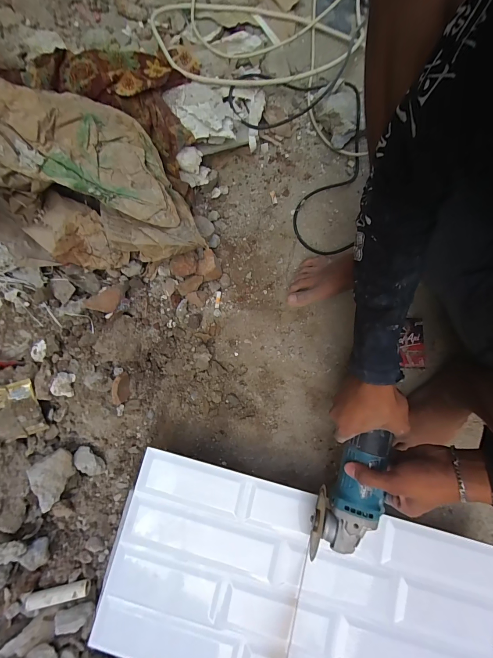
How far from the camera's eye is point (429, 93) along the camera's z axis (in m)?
0.236

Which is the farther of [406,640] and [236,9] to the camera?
[236,9]

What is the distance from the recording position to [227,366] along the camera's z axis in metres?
0.618

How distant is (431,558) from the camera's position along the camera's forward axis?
459mm

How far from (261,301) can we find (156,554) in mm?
481

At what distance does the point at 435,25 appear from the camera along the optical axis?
0.281m

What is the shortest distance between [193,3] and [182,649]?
1.269 meters

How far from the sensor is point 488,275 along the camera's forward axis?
389 mm

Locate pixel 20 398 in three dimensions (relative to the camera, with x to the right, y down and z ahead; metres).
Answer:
(-0.372, 0.114, 0.485)

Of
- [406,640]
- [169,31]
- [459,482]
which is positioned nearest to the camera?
[459,482]

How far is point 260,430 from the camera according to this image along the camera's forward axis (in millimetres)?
592

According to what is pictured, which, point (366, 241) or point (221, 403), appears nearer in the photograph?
point (366, 241)

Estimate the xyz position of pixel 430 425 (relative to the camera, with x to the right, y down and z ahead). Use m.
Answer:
(0.319, 0.168, 0.511)

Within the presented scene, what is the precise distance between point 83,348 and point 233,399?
0.296 m

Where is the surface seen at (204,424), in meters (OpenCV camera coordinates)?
(-0.085, 0.192, 0.596)

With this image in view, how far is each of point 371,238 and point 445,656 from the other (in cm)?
61.2

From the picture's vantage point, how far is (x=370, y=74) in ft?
1.131

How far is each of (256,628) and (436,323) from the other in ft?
1.962

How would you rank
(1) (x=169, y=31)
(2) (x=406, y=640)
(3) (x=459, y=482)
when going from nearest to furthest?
(3) (x=459, y=482), (2) (x=406, y=640), (1) (x=169, y=31)

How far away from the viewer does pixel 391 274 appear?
1.147 feet

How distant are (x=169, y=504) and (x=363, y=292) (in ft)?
1.481

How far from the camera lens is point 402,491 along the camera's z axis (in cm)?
37.1

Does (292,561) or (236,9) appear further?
(236,9)
